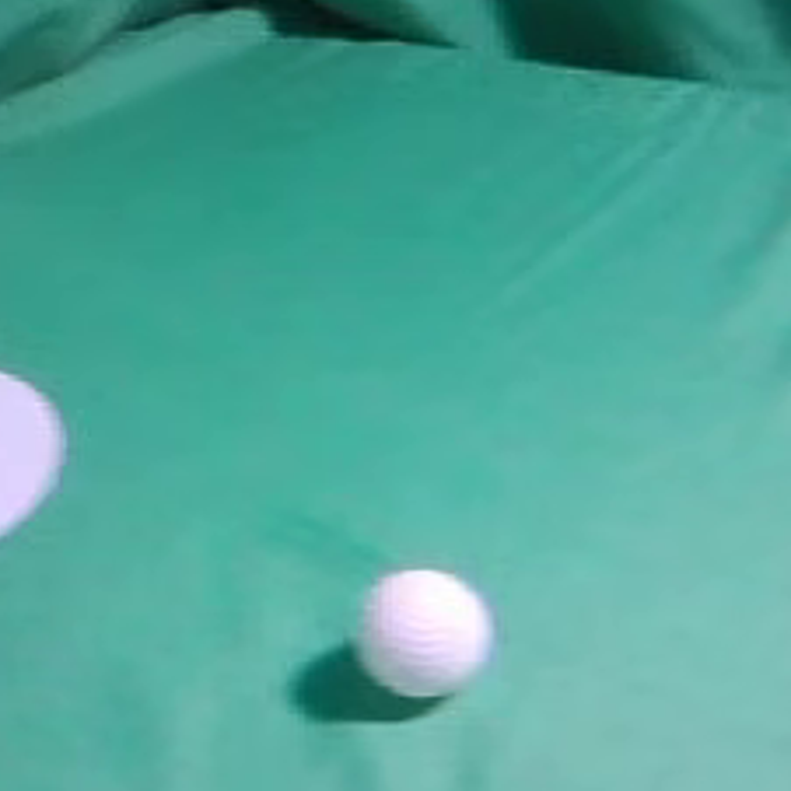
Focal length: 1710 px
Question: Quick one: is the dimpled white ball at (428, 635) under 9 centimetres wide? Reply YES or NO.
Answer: YES

